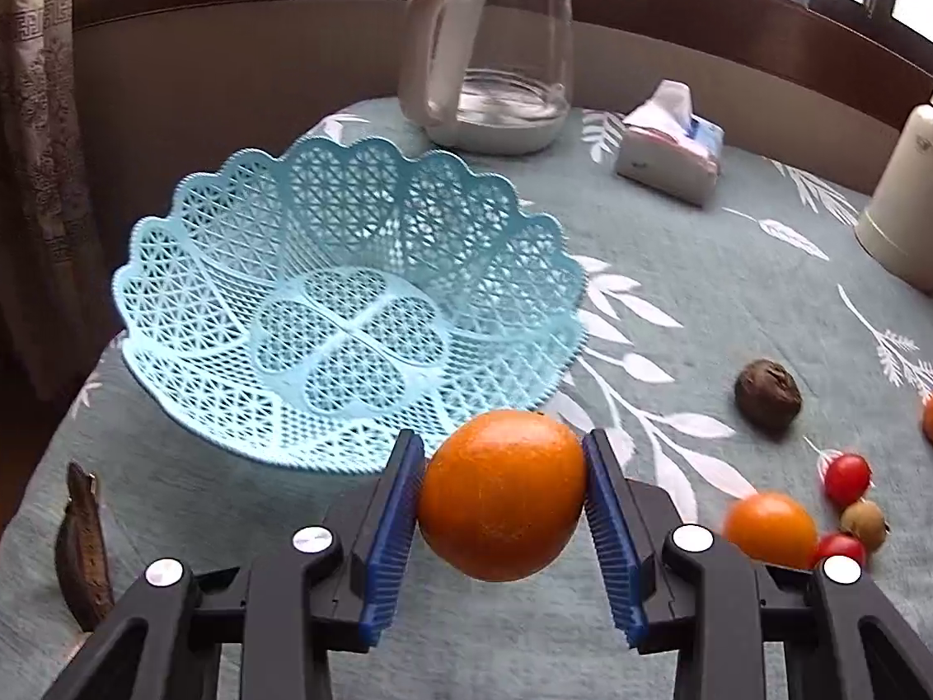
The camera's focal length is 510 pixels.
(1) The red cherry tomato at (849,471) stays put; to reach it, must the oval orange-yellow fruit at (501,500) move farther from the camera or closer to it?
(A) farther
(B) closer
Solution: A
(2) Across the image, toward the red cherry tomato at (849,471), which way does the oval orange-yellow fruit at (501,500) need to go? Left or right?
(A) left
(B) right
Solution: B
(3) Is the oval orange-yellow fruit at (501,500) narrow enough to fit between gripper fingers that open to 6 centimetres?
(A) No
(B) Yes
Solution: B
